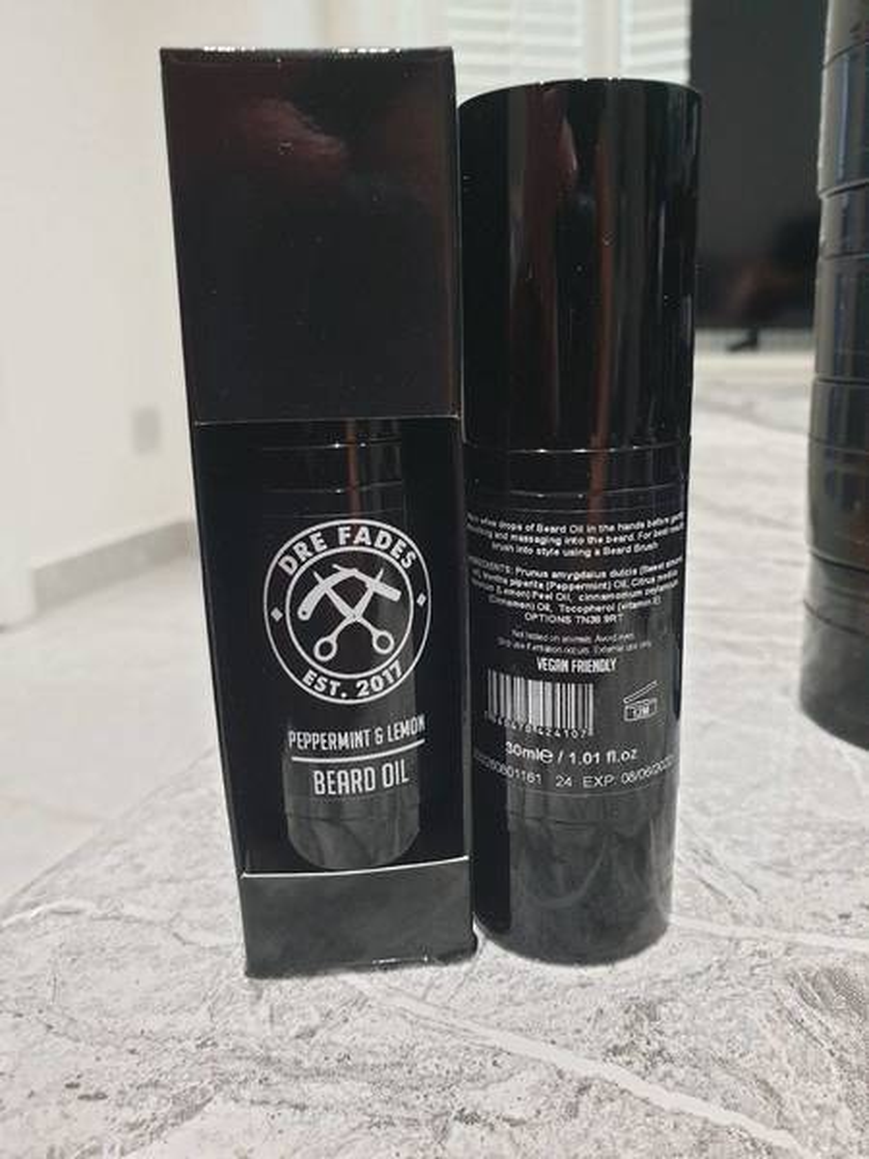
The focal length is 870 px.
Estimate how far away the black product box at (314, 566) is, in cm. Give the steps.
Endpoints: (308, 48), (338, 972)
Physical size ≈ 14.9 cm
Size in the image = √((338 - 308)² + (972 - 48)²) = 924 px
Depth = focal length × physical size / size in the image = 870 × 14.9 / 924 = 14.0 cm
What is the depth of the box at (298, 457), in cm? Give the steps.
Endpoints: (309, 50), (326, 971)
Physical size ≈ 14.8 cm
Size in the image = √((326 - 309)² + (971 - 50)²) = 921 px
Depth = focal length × physical size / size in the image = 870 × 14.8 / 921 = 14.0 cm
